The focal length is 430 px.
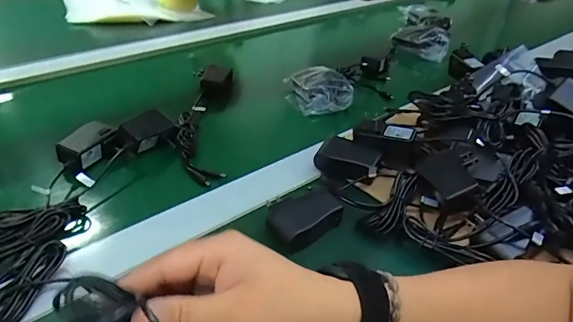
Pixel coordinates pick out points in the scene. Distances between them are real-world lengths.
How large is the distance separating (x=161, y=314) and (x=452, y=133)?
43.9 cm

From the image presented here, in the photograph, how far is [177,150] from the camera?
1.834 feet

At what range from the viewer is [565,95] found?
493 millimetres

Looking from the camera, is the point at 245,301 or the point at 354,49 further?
the point at 354,49

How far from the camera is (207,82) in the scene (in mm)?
661

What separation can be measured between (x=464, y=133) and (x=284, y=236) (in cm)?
27.9

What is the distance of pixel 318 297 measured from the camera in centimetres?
23.0

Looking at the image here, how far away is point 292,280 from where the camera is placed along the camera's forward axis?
229 millimetres

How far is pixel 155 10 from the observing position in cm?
91.9

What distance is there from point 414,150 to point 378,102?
0.856 ft

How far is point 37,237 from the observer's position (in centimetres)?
38.9

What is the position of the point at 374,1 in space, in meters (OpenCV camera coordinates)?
(0.243, -0.439, 1.181)

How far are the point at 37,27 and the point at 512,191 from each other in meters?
1.112

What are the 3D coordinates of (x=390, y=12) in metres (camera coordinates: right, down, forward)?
(0.269, -0.383, 1.108)

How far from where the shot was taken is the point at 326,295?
0.766 feet

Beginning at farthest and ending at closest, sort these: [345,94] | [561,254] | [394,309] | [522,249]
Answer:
[345,94], [561,254], [522,249], [394,309]

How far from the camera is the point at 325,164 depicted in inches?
19.74

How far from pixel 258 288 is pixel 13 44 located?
1.095 m

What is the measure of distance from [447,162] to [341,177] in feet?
0.399

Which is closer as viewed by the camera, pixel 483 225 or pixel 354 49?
pixel 483 225

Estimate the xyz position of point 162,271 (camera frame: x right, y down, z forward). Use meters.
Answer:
(-0.065, 0.058, 0.227)

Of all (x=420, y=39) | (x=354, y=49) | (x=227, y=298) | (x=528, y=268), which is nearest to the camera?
(x=227, y=298)

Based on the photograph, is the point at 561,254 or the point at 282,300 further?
the point at 561,254
